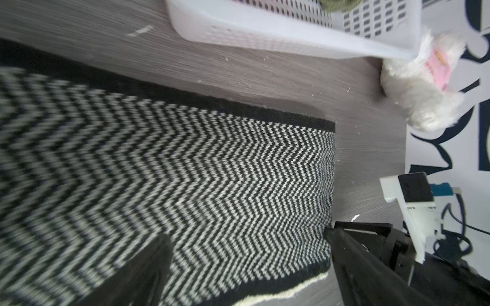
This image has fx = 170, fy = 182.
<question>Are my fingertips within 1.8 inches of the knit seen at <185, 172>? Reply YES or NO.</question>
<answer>NO</answer>
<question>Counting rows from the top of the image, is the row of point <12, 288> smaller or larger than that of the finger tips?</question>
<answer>larger</answer>
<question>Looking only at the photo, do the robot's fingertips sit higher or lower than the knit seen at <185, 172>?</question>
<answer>lower</answer>
